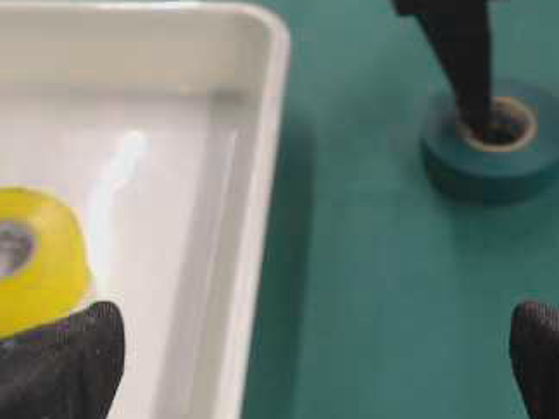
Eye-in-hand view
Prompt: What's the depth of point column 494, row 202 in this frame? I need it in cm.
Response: 51.6 cm.

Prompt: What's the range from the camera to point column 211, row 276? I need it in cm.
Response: 49.5 cm.

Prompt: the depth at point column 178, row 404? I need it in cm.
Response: 45.0 cm.

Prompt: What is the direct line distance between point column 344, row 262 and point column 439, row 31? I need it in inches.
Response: 4.4 in.

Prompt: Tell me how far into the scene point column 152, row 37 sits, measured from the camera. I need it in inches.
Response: 22.5 in.

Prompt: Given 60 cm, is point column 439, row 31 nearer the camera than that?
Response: Yes.

